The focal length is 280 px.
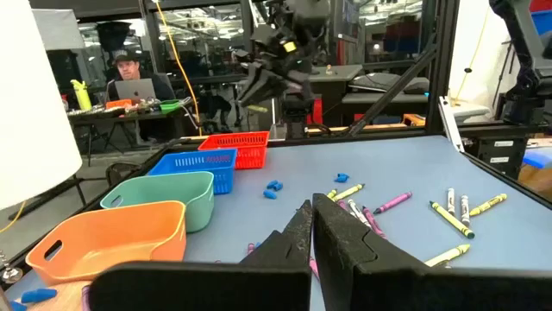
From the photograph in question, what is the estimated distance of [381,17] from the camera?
3.474 meters

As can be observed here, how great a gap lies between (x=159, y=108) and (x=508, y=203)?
212.0 centimetres

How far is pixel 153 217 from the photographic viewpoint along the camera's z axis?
0.385 metres

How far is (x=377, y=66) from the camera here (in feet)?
11.486

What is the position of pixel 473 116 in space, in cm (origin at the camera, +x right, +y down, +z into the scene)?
(88.6, -19.2, 125.5)

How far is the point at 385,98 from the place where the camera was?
2.323 feet

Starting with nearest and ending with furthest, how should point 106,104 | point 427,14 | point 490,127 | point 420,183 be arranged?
point 420,183
point 490,127
point 106,104
point 427,14

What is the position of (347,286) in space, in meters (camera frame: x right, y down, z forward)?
(0.016, 0.030, 0.065)

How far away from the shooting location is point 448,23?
2.120ft

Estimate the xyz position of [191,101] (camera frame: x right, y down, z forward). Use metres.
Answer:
(-0.765, -0.498, 2.439)

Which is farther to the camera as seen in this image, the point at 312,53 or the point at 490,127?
the point at 490,127

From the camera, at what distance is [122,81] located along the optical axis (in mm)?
2269

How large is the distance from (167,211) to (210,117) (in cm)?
339.9

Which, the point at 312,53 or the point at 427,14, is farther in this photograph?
the point at 427,14

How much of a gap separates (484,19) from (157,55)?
3382 mm

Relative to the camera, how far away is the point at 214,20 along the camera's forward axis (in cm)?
335.7

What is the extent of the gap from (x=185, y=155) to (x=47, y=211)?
2424mm

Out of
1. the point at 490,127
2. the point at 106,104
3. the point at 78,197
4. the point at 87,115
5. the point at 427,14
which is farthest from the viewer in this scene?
the point at 427,14

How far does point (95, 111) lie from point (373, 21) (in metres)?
3.249

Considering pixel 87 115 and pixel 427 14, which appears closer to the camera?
pixel 87 115

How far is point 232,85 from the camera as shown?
3.554 metres

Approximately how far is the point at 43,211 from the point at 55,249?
2.579 metres

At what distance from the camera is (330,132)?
773mm
